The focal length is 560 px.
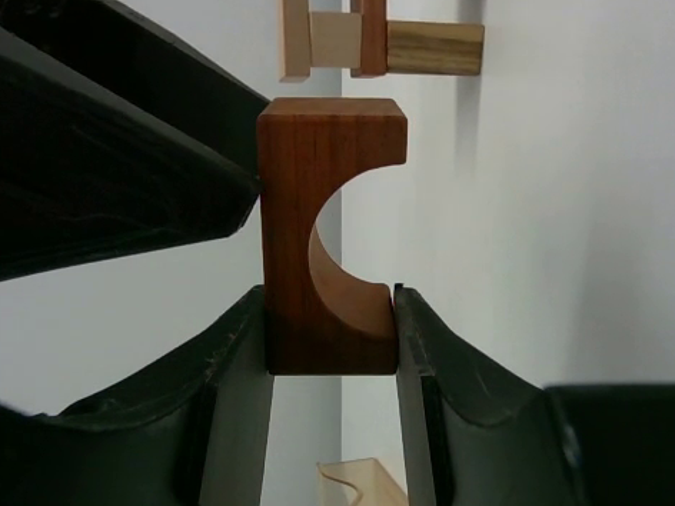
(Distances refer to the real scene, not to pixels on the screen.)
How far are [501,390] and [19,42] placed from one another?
9.8cm

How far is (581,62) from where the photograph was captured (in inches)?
9.45

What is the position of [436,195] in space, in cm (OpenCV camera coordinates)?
(7.3, -4.3, 40.7)

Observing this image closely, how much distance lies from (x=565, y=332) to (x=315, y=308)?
0.611 feet

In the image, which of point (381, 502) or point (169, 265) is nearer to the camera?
point (381, 502)

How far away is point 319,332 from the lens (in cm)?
12.4

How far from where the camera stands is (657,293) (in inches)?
8.16

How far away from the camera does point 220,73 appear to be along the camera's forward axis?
165 mm

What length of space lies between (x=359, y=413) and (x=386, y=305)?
57.0 cm

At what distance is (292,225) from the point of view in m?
0.12

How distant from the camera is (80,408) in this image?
7.3 cm

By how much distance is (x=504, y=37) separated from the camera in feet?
0.99

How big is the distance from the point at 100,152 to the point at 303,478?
2.751ft

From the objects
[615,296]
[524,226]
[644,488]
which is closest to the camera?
[644,488]

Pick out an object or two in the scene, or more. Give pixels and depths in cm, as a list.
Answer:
- broad black housing (42,170): 10.4 cm
- reddish-brown arch block (288,223): 11.5 cm

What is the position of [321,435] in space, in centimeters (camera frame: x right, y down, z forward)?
(-2.4, 27.2, 85.2)

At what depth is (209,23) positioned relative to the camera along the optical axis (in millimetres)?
667

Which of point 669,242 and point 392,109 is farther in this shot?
point 669,242
